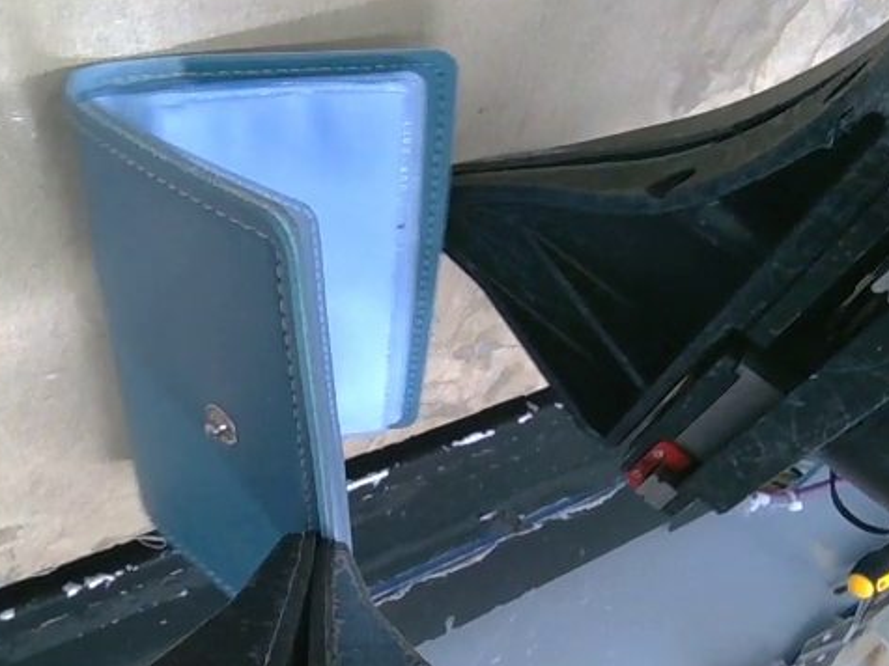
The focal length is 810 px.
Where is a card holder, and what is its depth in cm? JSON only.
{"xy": [266, 159], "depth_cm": 16.8}
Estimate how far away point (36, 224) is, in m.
0.17
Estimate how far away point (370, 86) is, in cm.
16.7
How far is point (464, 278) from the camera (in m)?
0.24
